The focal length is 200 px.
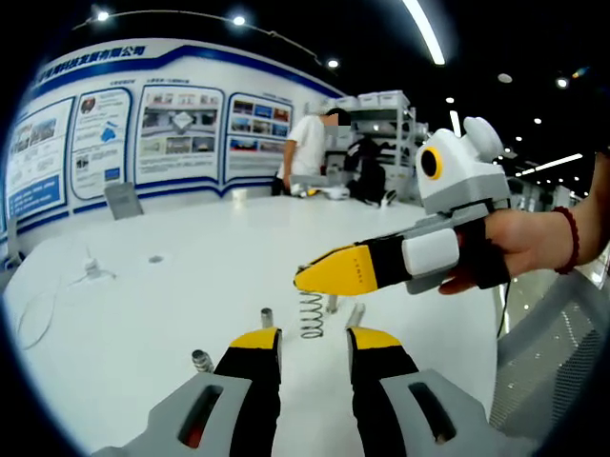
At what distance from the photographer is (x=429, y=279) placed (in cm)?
11.0

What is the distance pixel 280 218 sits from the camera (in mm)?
762

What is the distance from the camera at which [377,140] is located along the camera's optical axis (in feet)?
10.672

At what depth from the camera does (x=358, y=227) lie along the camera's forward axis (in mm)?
715

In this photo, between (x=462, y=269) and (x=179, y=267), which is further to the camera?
(x=179, y=267)

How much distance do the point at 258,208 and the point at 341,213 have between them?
0.383 meters

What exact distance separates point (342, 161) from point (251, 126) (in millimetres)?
1384

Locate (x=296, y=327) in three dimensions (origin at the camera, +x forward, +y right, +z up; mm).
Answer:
(239, -17, -120)

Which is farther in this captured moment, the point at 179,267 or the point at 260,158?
the point at 260,158

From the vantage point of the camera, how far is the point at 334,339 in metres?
0.221

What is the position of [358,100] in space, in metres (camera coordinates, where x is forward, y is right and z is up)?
(2.166, 0.633, 1.733)

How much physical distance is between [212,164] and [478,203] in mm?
2314

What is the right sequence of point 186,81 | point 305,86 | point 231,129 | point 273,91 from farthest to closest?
point 305,86
point 273,91
point 231,129
point 186,81

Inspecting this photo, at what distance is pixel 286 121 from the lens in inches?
96.77

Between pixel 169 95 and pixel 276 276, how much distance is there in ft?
7.172

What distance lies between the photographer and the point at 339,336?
0.741 ft

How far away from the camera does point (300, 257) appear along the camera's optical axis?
44.2cm

